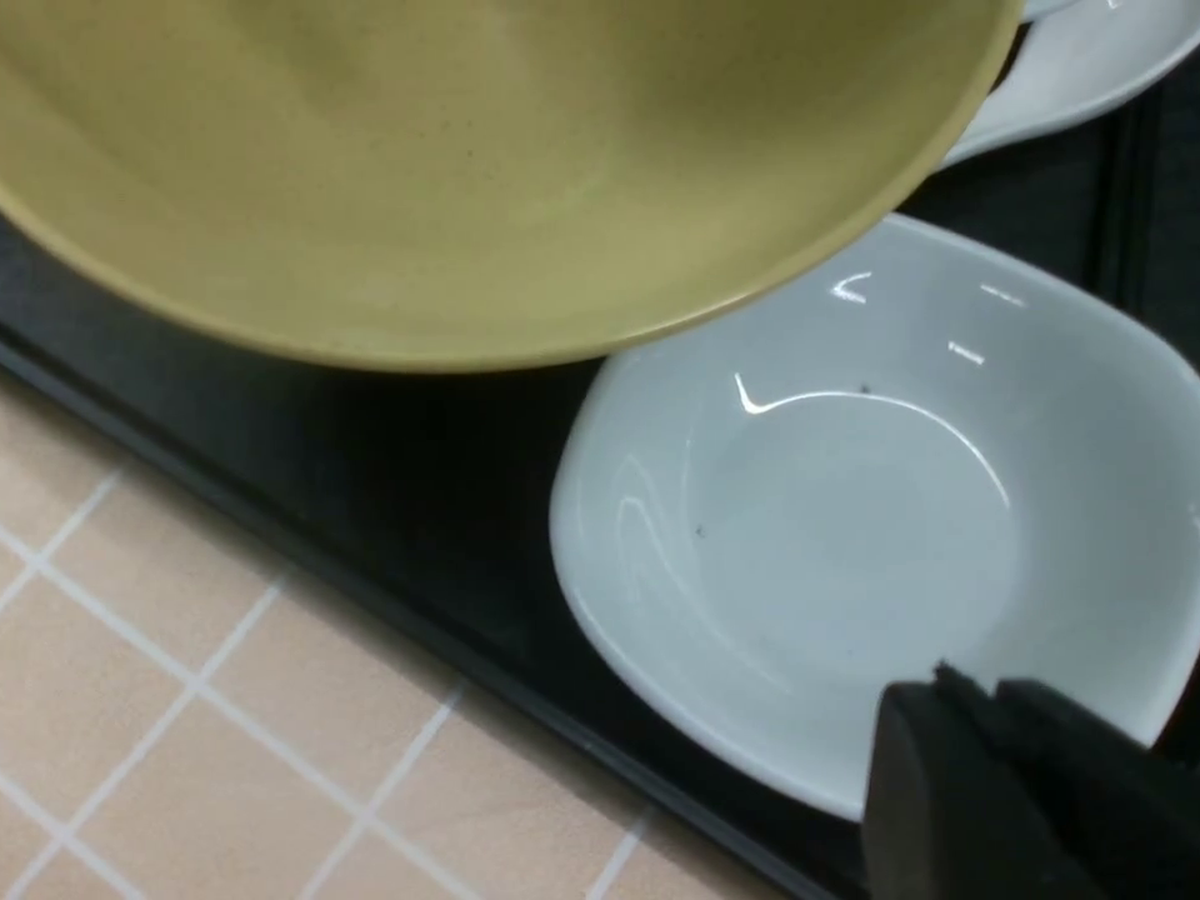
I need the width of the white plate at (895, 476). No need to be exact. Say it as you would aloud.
thirteen centimetres

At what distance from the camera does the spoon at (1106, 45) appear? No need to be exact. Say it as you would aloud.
twenty-eight centimetres

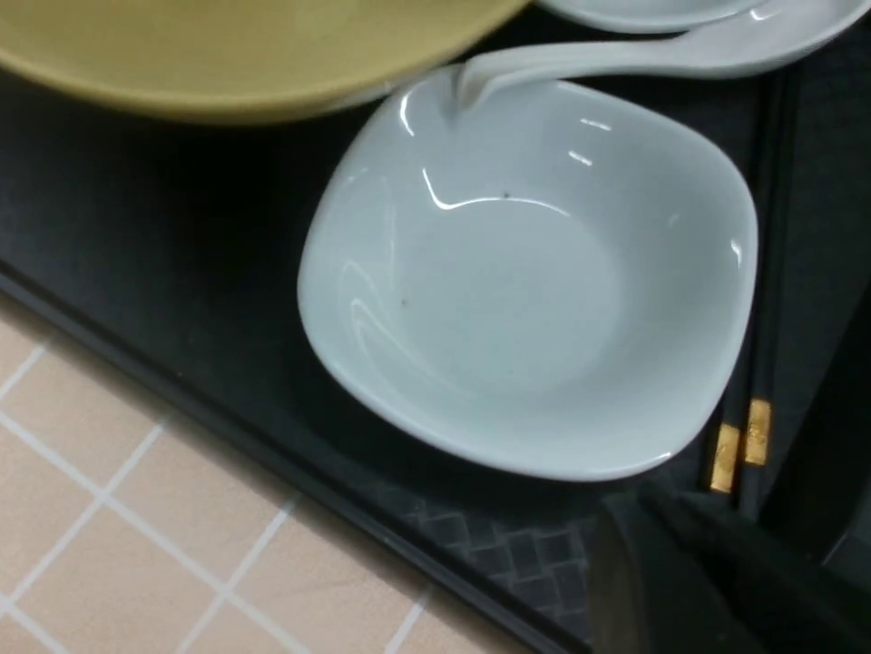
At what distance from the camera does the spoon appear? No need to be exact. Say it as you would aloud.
twenty-eight centimetres

